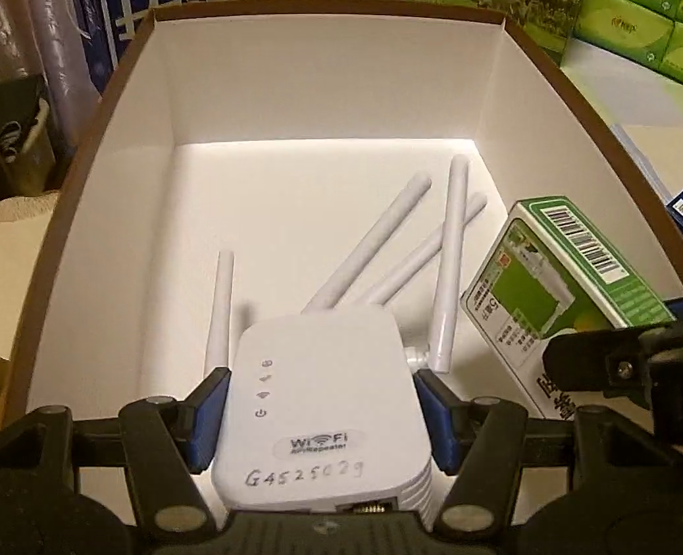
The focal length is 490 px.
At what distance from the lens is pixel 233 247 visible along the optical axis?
0.30 m

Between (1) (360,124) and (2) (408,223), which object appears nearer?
(2) (408,223)

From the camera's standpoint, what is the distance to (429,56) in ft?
1.03

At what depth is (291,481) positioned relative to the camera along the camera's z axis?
10.4cm

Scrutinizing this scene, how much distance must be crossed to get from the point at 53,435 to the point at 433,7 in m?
0.32

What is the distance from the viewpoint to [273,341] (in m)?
0.15

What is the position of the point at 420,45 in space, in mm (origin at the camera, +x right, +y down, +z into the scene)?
(55, -158, 306)

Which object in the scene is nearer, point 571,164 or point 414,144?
point 571,164

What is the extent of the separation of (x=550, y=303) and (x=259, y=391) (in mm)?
99

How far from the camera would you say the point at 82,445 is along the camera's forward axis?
85 mm

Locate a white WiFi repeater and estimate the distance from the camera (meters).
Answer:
(318, 406), 0.124 meters

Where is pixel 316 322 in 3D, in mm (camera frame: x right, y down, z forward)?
(-8, 14, 154)

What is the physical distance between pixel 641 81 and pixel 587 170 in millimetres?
410

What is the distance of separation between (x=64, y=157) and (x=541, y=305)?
1.61m

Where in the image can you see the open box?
(325,84)

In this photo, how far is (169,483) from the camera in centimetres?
6.9

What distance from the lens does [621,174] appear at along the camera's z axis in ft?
0.66

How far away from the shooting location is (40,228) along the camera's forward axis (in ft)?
2.11

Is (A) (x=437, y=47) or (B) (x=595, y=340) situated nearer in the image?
(B) (x=595, y=340)
